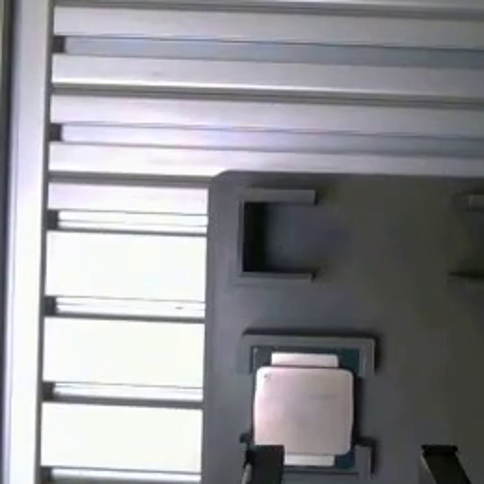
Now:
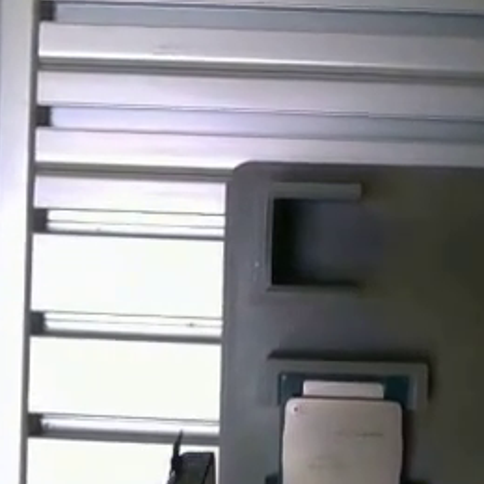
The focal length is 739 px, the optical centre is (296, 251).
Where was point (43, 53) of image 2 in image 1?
[56, 79]
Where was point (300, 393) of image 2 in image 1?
[269, 363]
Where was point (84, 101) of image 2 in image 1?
[90, 120]
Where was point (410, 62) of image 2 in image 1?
[364, 87]
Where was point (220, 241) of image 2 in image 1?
[203, 236]
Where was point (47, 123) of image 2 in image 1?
[59, 138]
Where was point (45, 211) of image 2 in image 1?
[57, 212]
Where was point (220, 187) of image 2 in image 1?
[203, 191]
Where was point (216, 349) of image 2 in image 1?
[200, 327]
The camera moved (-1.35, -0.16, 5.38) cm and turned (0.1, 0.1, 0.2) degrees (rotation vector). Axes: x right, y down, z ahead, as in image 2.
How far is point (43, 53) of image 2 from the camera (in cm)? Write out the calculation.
In image 1: (56, 79)
Lens distortion: small
With the camera's turn undone = (56, 79) rotated by (-0.1, -0.1, -0.2) degrees = (54, 81)
Parallax in y = 81 − 53 = 28 px
Pixels from centre = 81 − 251 = -170 px
Depth = (focal length × move down − pixels from centre × move ahead) ÷ parallax = (739 × (-0.16) − (-170) × 5.38) ÷ 28 = (-118.24 − (-914.6)) ÷ 28 = 796.36 ÷ 28 = 28.4 cm
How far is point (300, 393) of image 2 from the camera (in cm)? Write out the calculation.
In image 1: (269, 363)
Lens distortion: small
With the camera's turn undone = (269, 363) rotated by (-0.1, -0.1, -0.2) degrees = (268, 364)
Parallax in x = 268 − 300 = -32 px
Pixels from centre = 268 − 296 = -28 px
Depth = (focal length × move right − pixels from centre × move ahead) ÷ parallax = (739 × (-1.35) − (-28) × 5.38) ÷ (-32) = (-997.65 − (-150.64)) ÷ (-32) = -847.01 ÷ (-32) = 26.5 cm
